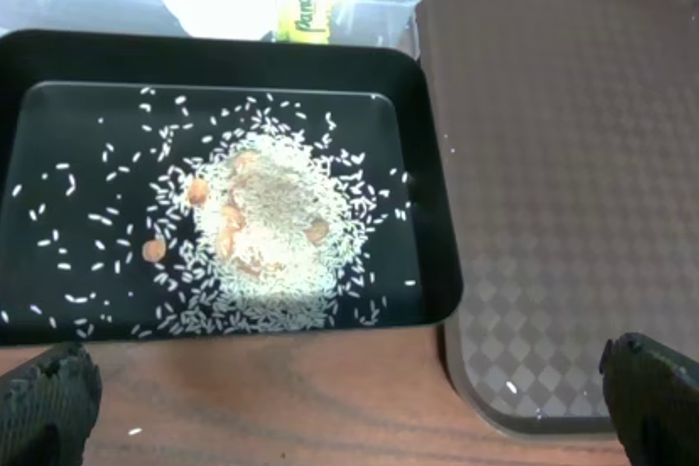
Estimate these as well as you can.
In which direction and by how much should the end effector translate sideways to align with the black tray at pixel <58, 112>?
18.3 centimetres left
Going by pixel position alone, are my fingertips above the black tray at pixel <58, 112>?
no
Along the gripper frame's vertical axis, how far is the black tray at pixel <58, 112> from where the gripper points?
4.6 centimetres down
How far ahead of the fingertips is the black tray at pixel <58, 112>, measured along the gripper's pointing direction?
25.9 centimetres
